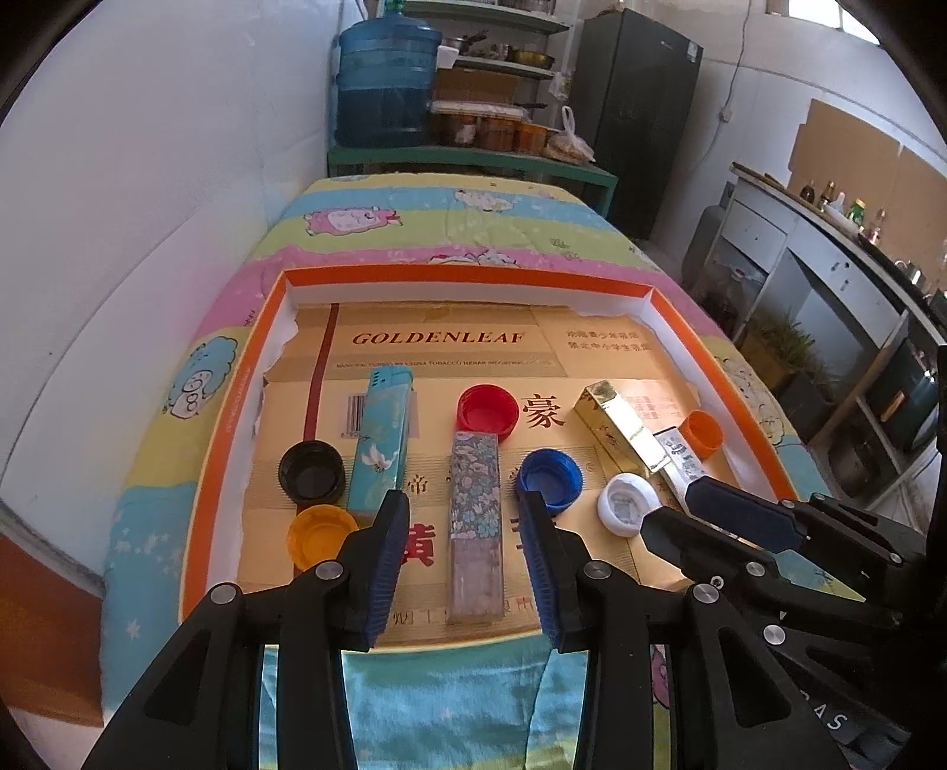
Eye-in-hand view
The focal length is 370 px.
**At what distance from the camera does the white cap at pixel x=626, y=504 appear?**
The white cap at pixel x=626, y=504 sits about 16.2 cm away.

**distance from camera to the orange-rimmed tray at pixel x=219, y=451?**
About 13.2 cm.

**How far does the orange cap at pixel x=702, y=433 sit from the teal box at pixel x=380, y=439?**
Looks like 19.4 cm.

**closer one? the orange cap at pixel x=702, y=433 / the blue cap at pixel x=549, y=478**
I'd say the blue cap.

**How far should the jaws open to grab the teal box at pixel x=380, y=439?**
2.3 cm wide.

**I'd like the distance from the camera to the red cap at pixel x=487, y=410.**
About 18.8 cm.

